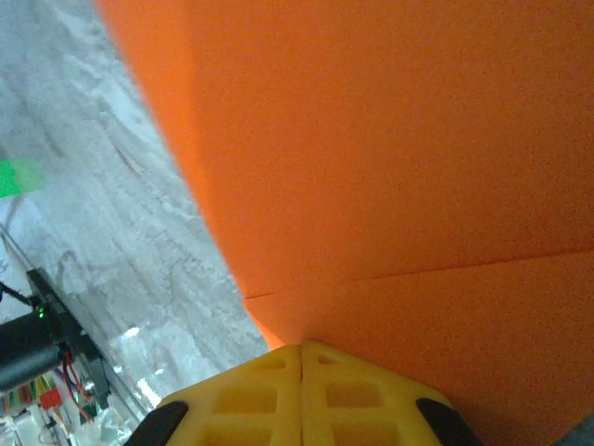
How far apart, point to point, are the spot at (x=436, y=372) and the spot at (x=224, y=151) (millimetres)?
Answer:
About 68 mm
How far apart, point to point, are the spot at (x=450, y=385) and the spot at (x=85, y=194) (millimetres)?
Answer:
About 194 mm
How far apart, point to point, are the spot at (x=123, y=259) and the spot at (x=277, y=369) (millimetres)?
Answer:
About 131 mm
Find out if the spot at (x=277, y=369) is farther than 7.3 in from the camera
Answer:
No
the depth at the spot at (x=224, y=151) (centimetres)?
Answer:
About 9.2 cm
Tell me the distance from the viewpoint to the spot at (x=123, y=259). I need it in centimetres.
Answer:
About 17.8 cm
